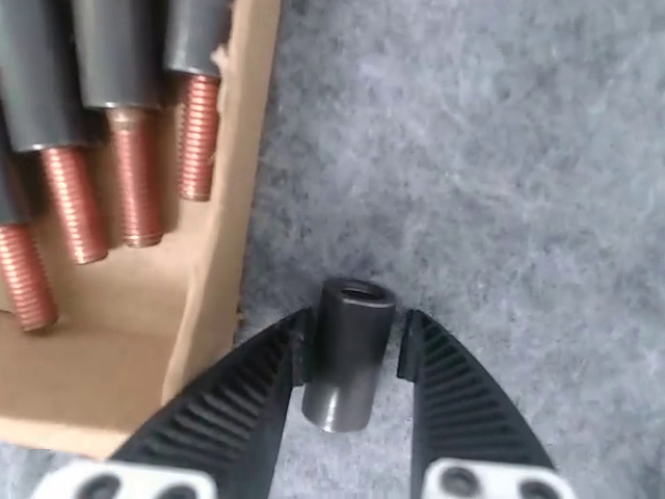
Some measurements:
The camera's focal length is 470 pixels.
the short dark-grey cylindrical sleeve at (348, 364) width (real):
0.7 in.
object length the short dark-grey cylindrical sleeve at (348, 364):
1.5 in.
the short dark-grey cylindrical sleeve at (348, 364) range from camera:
4.5 in.
